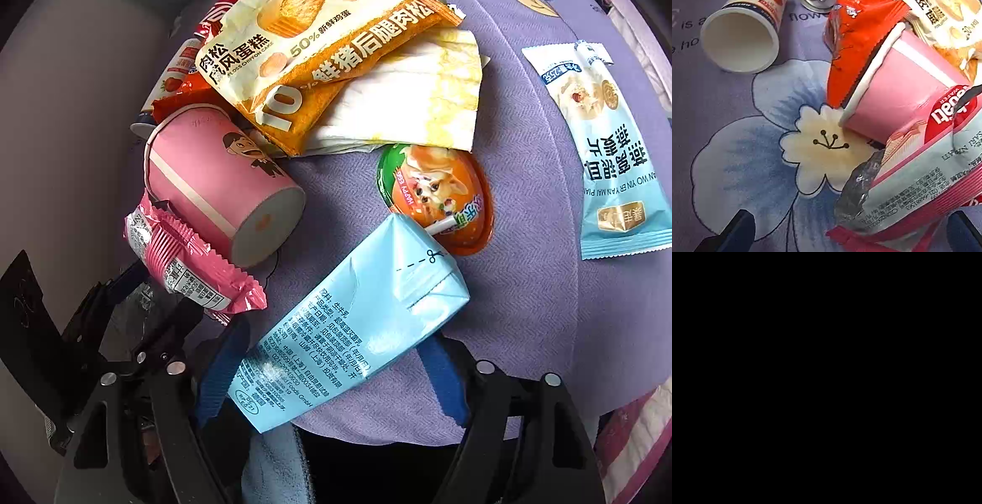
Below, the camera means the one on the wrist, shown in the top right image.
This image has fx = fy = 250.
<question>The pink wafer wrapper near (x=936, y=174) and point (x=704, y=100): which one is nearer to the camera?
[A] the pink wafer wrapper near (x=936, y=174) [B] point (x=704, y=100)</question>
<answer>[A] the pink wafer wrapper near (x=936, y=174)</answer>
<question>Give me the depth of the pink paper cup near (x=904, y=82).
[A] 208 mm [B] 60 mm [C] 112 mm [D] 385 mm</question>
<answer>[C] 112 mm</answer>
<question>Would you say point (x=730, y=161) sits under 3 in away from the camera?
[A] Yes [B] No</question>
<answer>[B] No</answer>
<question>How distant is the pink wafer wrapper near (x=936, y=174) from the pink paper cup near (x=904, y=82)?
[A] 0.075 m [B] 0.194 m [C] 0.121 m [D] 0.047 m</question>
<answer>[D] 0.047 m</answer>
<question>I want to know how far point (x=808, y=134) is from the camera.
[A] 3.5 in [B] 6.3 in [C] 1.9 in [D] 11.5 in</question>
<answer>[B] 6.3 in</answer>
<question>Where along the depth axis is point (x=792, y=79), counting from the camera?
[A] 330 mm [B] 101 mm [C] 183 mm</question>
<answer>[C] 183 mm</answer>
